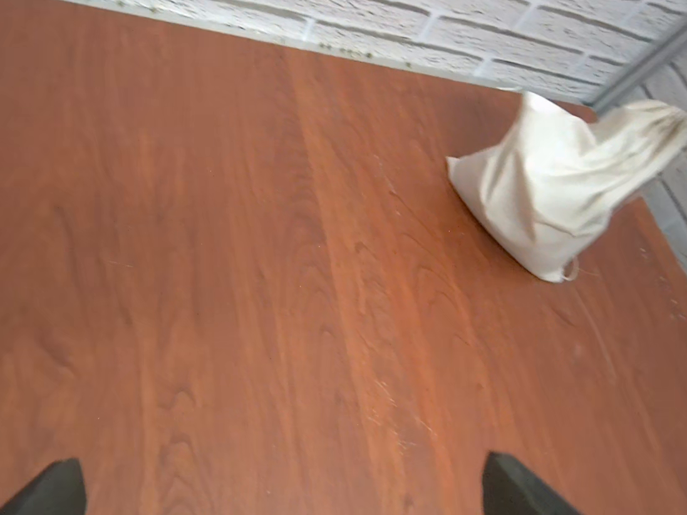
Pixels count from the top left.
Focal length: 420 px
(1) what sideways move puts the gripper in line with the bag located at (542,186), in meters?
Solution: 0.253 m to the right
(2) Would the gripper still be short of the bag after advancing 0.2 m in the direction it points? (yes/no)
Solution: yes
